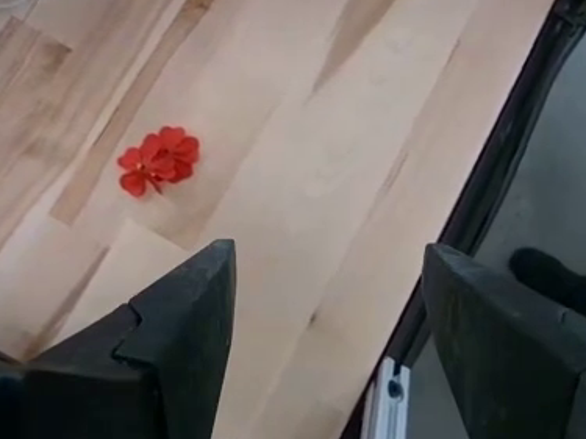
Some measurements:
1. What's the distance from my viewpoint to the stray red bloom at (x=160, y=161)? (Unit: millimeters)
~316 mm
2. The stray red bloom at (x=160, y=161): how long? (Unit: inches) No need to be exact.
~2 in
